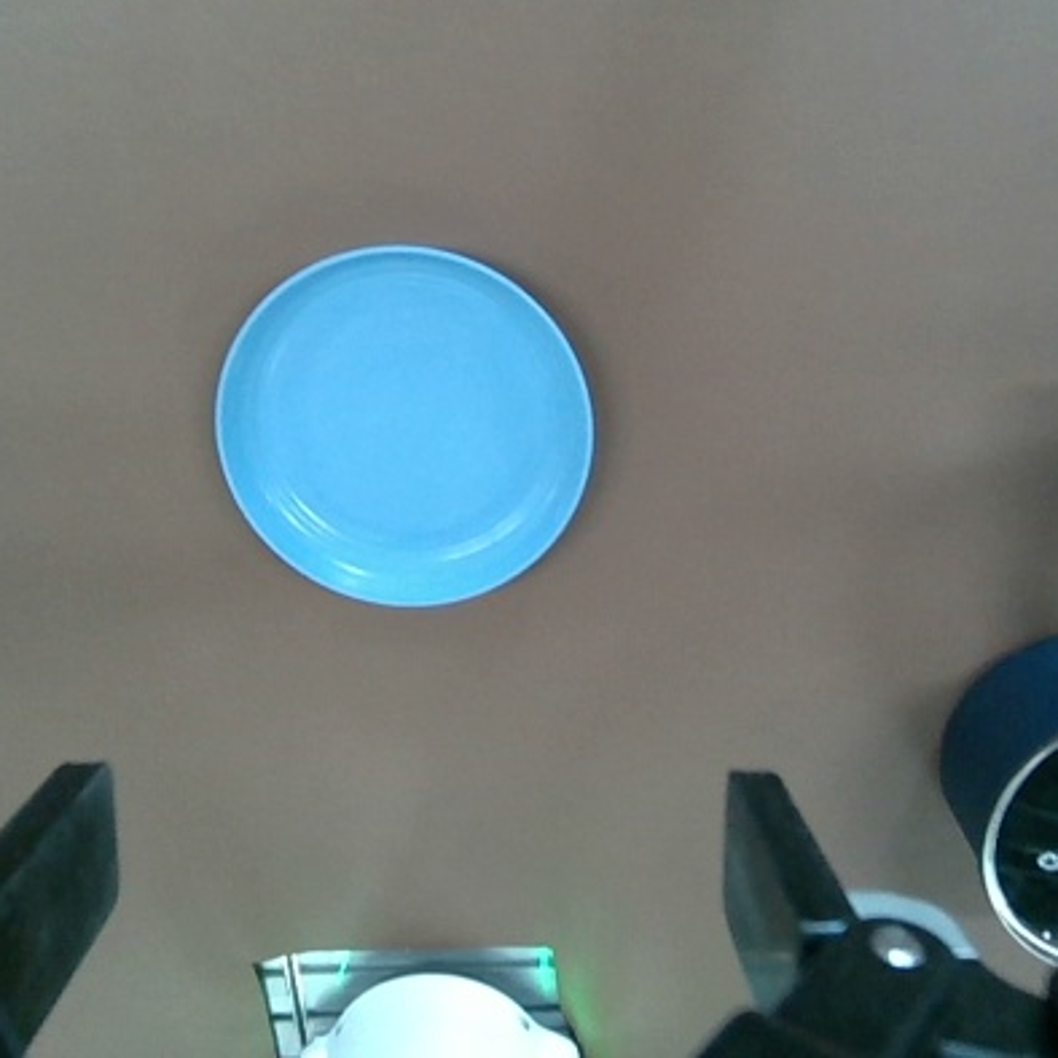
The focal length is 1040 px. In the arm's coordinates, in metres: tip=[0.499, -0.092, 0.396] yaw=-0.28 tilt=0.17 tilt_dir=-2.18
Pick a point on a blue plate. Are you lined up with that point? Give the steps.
Blue plate: pixel (404, 425)
Spot straight below the gripper: (511, 326)
Offset right in the image ≈ -0.058 m
Offset up in the image ≈ -0.055 m
Image right, in the arm's axes = (cos(yaw), sin(yaw)) = (cos(-0.28), sin(-0.28)) = (0.961, -0.276)
Image up, in the arm's axes = (-sin(yaw), cos(yaw)) = (0.276, 0.961)
Move = offset right × image right + offset up × image up = -0.058 × (0.961, -0.276) + (-0.055) × (0.276, 0.961) = (-0.071, -0.037) m
Goal = tip + move = (0.499, -0.092) + (-0.071, -0.037) = (0.428, -0.129) m
Length of the move = √((-0.071)² + (-0.037)²) = 0.080 m
Lined up (within 0.02 m)? 0.080 ≥ 0.02, so no
